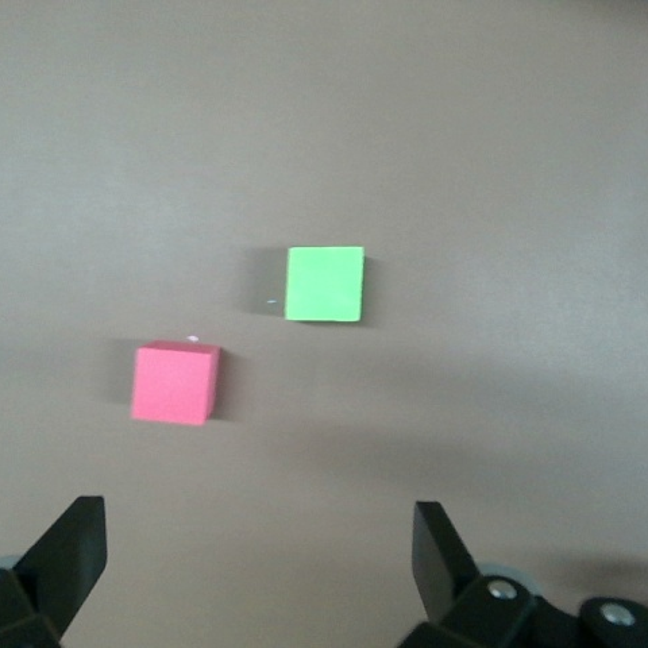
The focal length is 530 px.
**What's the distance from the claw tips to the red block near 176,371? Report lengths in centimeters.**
28.1 cm

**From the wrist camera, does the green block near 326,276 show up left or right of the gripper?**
right

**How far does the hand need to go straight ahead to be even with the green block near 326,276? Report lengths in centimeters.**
26.8 cm

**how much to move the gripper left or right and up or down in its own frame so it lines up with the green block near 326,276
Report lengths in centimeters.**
3.6 cm right / 8.3 cm up

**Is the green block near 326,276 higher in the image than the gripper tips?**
yes

